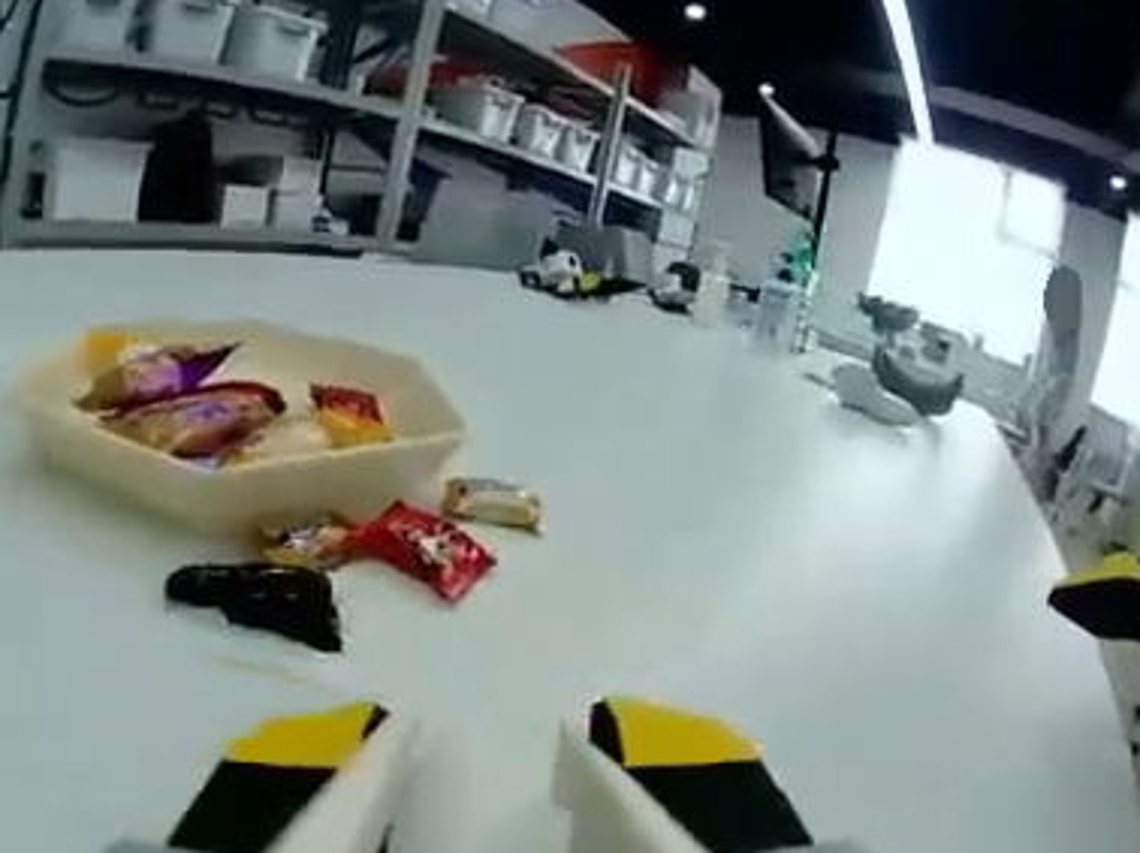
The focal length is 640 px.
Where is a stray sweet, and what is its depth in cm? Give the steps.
Pixel: (471, 498)
Opposite edges: (444, 492), (542, 511)
Span in the image = sqrt((542 - 444)^2 + (511 - 492)^2) = 100 px
Physical span: about 4.1 cm
Depth = focal length * physical span / span in the image = 640 * 4.1 / 100 = 26.2 cm
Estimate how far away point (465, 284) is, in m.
1.074
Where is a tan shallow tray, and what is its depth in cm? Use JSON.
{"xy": [351, 483], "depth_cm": 21.7}
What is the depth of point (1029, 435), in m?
3.748
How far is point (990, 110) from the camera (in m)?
3.242
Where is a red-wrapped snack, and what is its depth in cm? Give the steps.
Pixel: (411, 538)
Opposite edges: (375, 520), (478, 577)
Span in the image = sqrt((478 - 375)^2 + (577 - 520)^2) = 118 px
Physical span: about 4.0 cm
Depth = focal length * physical span / span in the image = 640 * 4.0 / 118 = 21.7 cm
